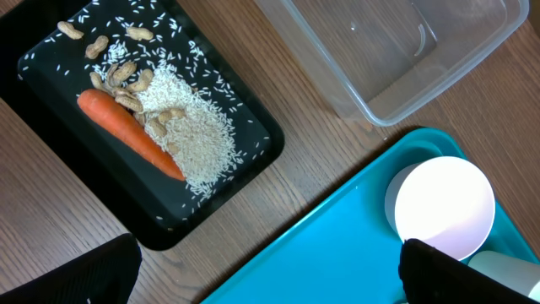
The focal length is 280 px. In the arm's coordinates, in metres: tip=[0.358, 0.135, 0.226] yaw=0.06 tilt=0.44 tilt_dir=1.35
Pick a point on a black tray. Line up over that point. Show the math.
Black tray: pixel (58, 118)
Spot straight below the gripper: (244, 174)
Error right in the image ≈ -0.204 m
Error up in the image ≈ 0.062 m
Image right, in the arm's axes = (cos(yaw), sin(yaw)) = (cos(0.06), sin(0.06)) = (0.998, 0.060)
Image up, in the arm's axes = (-sin(yaw), cos(yaw)) = (-0.060, 0.998)
Move = error right · image right + error up · image up = -0.204 · (0.998, 0.060) + 0.062 · (-0.060, 0.998) = (-0.207, 0.050) m
Target = tip + move = (0.358, 0.135) + (-0.207, 0.050) = (0.151, 0.185) m
Distance to move = √((-0.207)² + 0.050²) = 0.213 m
Lined up to begin with (within 0.02 m)? 0.213 ≥ 0.02, so no
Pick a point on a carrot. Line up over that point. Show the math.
Carrot: pixel (131, 133)
Spot straight below the gripper: (244, 174)
Error right in the image ≈ -0.120 m
Error up in the image ≈ 0.046 m
Image right, in the arm's axes = (cos(yaw), sin(yaw)) = (cos(0.06), sin(0.06)) = (0.998, 0.060)
Image up, in the arm's axes = (-sin(yaw), cos(yaw)) = (-0.060, 0.998)
Move = error right · image right + error up · image up = -0.120 · (0.998, 0.060) + 0.046 · (-0.060, 0.998) = (-0.123, 0.039) m
Target = tip + move = (0.358, 0.135) + (-0.123, 0.039) = (0.235, 0.174) m
Distance to move = √((-0.123)² + 0.039²) = 0.129 m
Lined up to begin with (within 0.02 m)? 0.129 ≥ 0.02, so no
